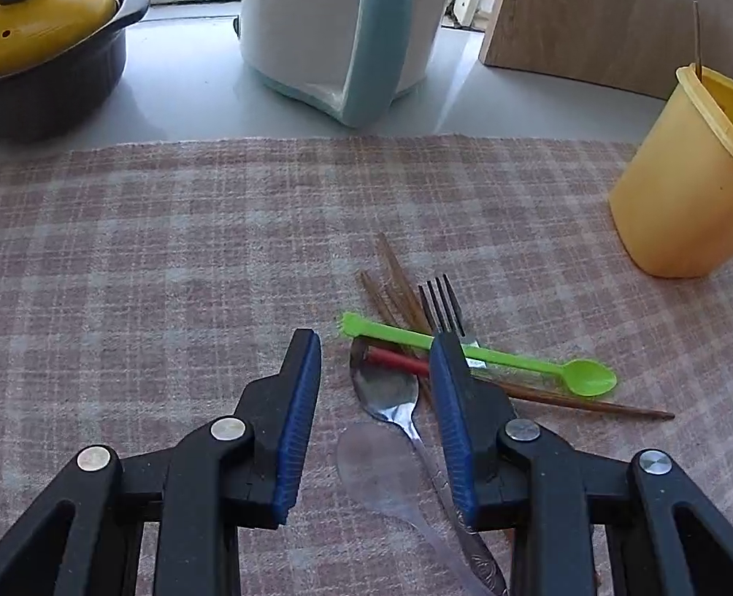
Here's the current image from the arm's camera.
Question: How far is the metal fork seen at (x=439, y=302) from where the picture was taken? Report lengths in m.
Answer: approximately 0.263 m

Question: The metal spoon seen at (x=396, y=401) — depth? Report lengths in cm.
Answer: approximately 22.8 cm

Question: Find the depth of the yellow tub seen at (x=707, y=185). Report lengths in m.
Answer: approximately 0.224 m

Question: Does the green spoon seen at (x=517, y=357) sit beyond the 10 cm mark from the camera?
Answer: yes

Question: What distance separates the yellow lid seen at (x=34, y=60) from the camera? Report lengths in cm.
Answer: approximately 20.0 cm

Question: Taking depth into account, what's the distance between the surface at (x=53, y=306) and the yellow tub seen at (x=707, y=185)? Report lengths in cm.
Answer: approximately 40.6 cm

